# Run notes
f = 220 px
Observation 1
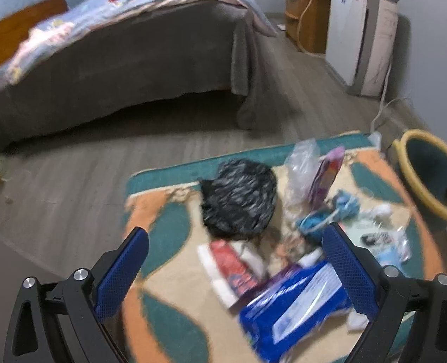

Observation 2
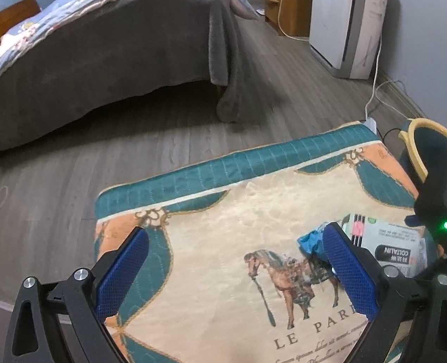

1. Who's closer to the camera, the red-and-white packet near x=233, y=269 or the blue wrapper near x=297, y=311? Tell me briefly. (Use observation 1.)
The blue wrapper.
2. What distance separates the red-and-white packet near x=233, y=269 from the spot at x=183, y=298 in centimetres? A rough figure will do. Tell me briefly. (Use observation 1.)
Roughly 8 cm in a straight line.
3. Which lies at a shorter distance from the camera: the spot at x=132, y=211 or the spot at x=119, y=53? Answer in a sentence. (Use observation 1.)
That's the spot at x=132, y=211.
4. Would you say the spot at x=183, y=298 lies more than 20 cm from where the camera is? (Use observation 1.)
yep
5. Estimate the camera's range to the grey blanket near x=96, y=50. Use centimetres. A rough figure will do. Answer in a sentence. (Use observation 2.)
That's 53 cm.
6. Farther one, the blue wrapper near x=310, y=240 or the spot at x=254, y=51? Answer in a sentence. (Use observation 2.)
The spot at x=254, y=51, it's more distant.
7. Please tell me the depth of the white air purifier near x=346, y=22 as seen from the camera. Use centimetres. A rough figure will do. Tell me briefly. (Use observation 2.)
Roughly 65 cm.
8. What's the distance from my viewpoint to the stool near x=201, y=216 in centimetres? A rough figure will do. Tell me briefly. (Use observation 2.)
Close to 29 cm.
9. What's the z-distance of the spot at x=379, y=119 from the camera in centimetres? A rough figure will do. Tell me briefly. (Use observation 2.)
70 cm or so.
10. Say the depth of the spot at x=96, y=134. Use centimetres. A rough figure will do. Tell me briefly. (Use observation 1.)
91 cm from the camera.
